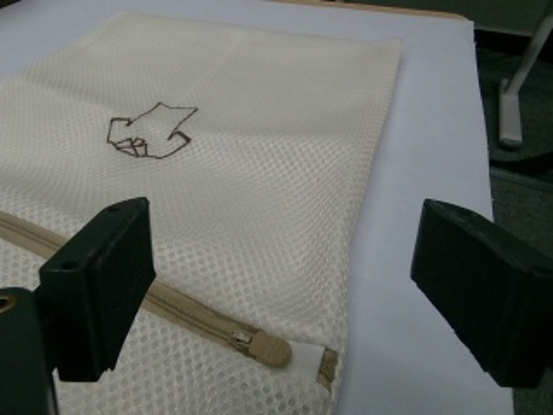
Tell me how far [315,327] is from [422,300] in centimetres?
5.2

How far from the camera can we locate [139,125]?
0.258 m

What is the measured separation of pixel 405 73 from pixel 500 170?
1.035 meters

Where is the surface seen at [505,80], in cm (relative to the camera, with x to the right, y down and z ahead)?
(92.1, -51.4, 157.7)

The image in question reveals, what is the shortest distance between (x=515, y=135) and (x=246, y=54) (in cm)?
127.5

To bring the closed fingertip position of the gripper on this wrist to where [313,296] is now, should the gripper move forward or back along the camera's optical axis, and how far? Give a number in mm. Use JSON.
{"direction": "forward", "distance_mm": 60}

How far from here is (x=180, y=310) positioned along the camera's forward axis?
15.8 centimetres

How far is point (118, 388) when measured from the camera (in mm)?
138

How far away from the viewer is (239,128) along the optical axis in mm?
258

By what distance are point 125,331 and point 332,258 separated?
12.4 centimetres

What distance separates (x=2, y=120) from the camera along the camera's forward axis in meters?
0.257

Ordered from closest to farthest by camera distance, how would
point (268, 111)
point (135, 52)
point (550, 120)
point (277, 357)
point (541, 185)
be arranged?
point (277, 357) < point (268, 111) < point (135, 52) < point (541, 185) < point (550, 120)

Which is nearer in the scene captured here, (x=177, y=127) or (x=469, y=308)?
(x=469, y=308)

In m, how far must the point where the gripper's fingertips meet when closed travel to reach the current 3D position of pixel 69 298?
0.062

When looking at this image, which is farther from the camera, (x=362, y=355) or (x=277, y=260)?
(x=277, y=260)

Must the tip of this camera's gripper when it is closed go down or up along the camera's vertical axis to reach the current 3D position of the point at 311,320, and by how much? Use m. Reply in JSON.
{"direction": "down", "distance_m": 0.042}

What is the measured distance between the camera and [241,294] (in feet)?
0.554

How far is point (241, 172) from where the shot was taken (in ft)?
0.745

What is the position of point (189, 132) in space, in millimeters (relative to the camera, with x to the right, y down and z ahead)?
(-60, -51, 253)

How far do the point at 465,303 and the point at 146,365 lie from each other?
0.385 ft

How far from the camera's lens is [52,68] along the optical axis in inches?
12.39

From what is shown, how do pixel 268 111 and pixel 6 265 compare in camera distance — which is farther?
pixel 268 111

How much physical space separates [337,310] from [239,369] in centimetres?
5.0

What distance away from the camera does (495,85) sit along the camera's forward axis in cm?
160.2

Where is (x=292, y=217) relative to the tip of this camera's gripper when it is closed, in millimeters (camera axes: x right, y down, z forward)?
(8, -1, 93)

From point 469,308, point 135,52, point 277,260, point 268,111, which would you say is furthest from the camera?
point 135,52

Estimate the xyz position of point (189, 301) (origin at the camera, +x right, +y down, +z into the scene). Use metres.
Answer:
(-0.038, 0.041, 0.161)
